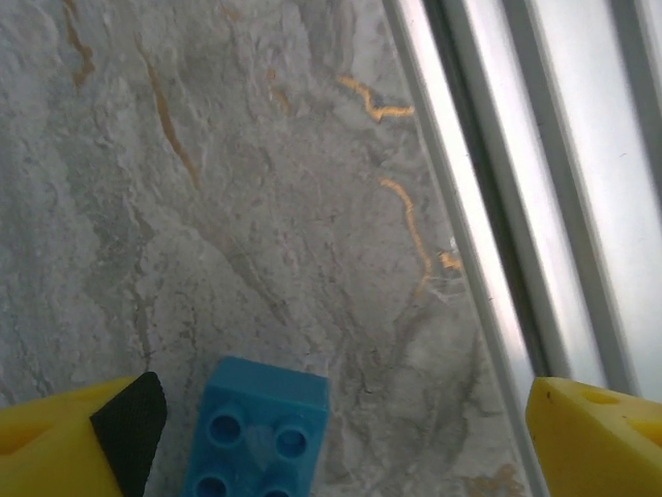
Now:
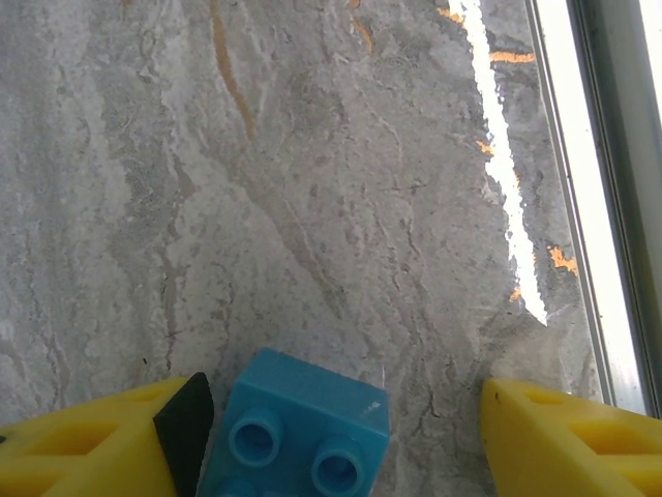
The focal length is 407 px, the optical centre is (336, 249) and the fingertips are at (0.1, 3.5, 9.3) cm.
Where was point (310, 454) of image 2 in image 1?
[270, 432]
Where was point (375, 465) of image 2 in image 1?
[321, 433]
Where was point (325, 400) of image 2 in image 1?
[278, 390]
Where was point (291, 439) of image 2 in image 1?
[253, 423]
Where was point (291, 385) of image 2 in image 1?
[250, 382]
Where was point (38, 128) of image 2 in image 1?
[9, 194]
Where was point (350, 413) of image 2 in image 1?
[299, 398]
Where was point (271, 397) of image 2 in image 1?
[235, 393]
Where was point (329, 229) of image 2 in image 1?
[269, 255]
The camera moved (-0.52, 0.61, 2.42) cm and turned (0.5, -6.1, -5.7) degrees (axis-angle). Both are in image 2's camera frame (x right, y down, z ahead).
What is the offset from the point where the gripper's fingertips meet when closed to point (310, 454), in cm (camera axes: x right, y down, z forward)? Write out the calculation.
Same point in image 1: (270, 432)
Lens distortion: small
Without the rotation = (270, 432) rotated by (-0.5, 6.1, 5.7) degrees = (296, 428)
Disparity in y = 428 − 454 = -26 px
Pixels from centre = 428 − 249 = 179 px
Depth = (focal length × move down − pixels from centre × move ahead) / disparity = (407 × 0.61 − 179 × 2.42) / (-26) = (248.27 − 433.18) / (-26) = -184.91 / (-26) = 7.1 cm
Right of the camera = (x − centre x) × depth / focal length = (310 − 336) × 7.1 / 407 = -0.5 cm
Down from the camera = (y − centre y) × depth / focal length = (454 − 249) × 7.1 / 407 = 3.6 cm
Offset = (right, down, depth) − fingertips = (-0.5, 3.6, 7.1) − (0.1, 3.5, 9.3) = (-0.6, 0.1, -2.2) cm
Between the fingers? yes
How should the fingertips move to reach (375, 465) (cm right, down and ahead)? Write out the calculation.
Same point in image 1: (321, 433)
Lens distortion: small
Without the rotation = (321, 433) rotated by (-0.5, 6.1, 5.7) degrees = (346, 437)
Disparity in x = 346 − 375 = -29 px
Pixels from centre = 346 − 336 = 10 px
Depth = (focal length × move right − pixels from centre × move ahead) / disparity = (407 × (-0.52) − 10 × 2.42) / (-29) = (-211.64 − 24.2) / (-29) = -235.84 / (-29) = 8.1 cm
Right of the camera = (x − centre x) × depth / focal length = (375 − 336) × 8.1 / 407 = 0.8 cm
Down from the camera = (y − centre y) × depth / focal length = (465 − 249) × 8.1 / 407 = 4.3 cm
Offset = (right, down, depth) − fingertips = (0.8, 4.3, 8.1) − (0.1, 3.5, 9.3) = (0.7, 0.8, -1.2) cm
Between the fingers? yes
